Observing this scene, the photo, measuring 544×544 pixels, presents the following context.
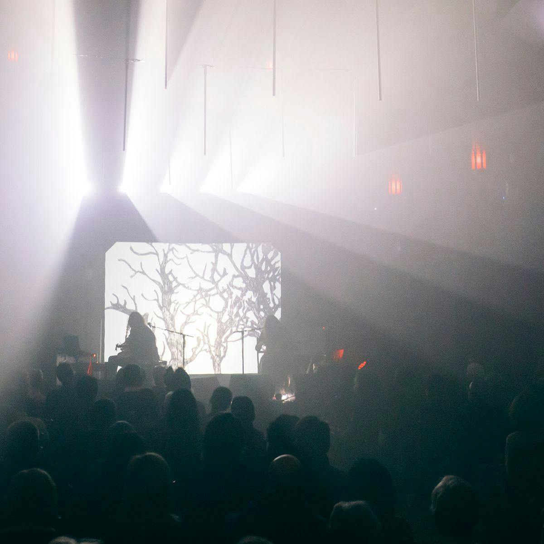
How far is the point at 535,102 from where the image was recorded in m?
8.57

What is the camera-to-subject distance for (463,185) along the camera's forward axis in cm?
995

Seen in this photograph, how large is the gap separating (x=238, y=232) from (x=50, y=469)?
26.4ft

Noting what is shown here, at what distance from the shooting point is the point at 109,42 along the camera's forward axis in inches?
277

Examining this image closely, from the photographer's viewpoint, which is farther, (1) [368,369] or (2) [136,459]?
(1) [368,369]

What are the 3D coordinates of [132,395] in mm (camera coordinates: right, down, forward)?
(-964, 852, 4117)

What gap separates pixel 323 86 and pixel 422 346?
4.66 m

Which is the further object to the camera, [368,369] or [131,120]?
[131,120]

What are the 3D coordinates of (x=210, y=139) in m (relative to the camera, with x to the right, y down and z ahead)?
(-1.01, -2.16, 9.77)

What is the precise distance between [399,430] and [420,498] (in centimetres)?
73

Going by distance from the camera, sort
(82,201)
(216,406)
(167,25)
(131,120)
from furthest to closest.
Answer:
(82,201) → (131,120) → (167,25) → (216,406)

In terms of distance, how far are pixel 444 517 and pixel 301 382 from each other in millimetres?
4389

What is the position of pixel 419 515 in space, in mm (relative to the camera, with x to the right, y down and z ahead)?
(826, 1368, 3352)

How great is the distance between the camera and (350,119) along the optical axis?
9.59 m

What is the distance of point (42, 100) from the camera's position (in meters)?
7.32

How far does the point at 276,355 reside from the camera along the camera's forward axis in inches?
339

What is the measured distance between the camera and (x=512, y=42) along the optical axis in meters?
7.45

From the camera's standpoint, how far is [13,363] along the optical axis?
7621mm

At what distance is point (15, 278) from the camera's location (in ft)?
24.8

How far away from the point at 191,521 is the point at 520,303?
834 centimetres

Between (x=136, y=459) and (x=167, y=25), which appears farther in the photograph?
(x=167, y=25)

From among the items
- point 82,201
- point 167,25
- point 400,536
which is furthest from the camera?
point 82,201

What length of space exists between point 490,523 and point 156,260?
9106 mm
